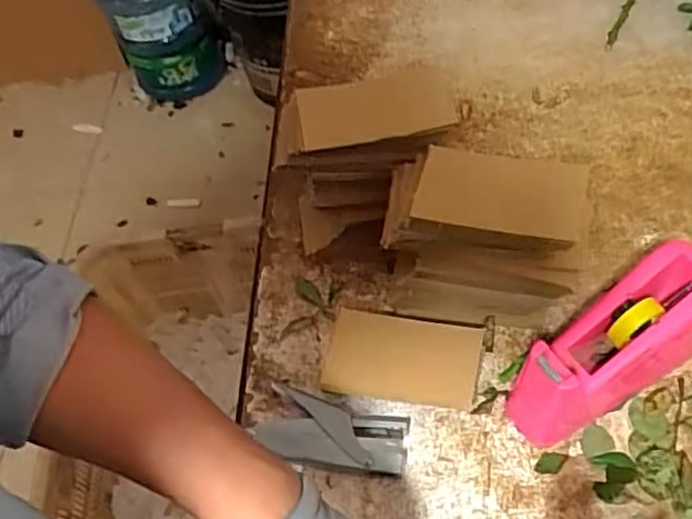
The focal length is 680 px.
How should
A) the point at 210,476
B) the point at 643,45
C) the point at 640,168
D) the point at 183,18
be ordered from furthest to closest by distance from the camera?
the point at 183,18, the point at 643,45, the point at 640,168, the point at 210,476

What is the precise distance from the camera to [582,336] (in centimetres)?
57.4

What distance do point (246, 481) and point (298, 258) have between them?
0.39 meters

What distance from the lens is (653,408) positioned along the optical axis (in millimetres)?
587

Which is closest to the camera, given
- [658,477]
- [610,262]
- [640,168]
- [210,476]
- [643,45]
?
[210,476]

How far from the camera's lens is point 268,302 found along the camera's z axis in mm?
719

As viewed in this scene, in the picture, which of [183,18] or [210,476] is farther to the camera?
[183,18]

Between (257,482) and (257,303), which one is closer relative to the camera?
(257,482)

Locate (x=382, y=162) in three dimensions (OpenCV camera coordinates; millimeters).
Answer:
(35, -89, 635)

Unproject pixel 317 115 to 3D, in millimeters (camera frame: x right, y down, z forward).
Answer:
(-35, -182, 883)

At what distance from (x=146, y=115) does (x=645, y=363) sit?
5.600ft

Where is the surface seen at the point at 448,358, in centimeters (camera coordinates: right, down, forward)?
(9.3, 9.0, 60.7)

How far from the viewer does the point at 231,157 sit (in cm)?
188.9

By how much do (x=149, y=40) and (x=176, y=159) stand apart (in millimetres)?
318

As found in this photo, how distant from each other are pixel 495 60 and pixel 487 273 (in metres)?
0.38

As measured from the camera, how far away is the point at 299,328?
693 mm

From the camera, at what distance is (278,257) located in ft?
2.42

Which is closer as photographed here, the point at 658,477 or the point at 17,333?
the point at 17,333

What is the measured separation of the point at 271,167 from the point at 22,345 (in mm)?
474

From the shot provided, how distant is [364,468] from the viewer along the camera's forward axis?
59.3 cm

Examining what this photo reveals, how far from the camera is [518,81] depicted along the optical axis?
2.823 ft

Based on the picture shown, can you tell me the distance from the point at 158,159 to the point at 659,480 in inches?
67.67

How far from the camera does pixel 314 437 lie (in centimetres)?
60.8
